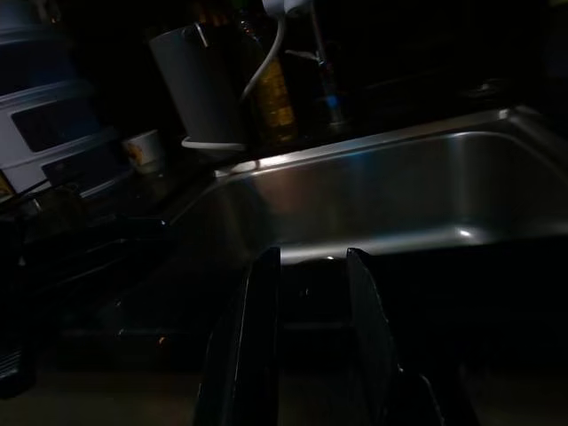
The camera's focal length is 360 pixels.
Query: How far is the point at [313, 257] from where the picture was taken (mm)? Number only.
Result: 653
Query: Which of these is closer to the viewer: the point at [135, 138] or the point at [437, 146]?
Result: point at [437, 146]
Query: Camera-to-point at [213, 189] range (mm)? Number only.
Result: 662
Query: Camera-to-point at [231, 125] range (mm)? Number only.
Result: 690
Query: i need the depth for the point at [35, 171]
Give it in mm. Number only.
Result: 675
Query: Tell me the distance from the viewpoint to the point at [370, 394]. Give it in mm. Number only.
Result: 73
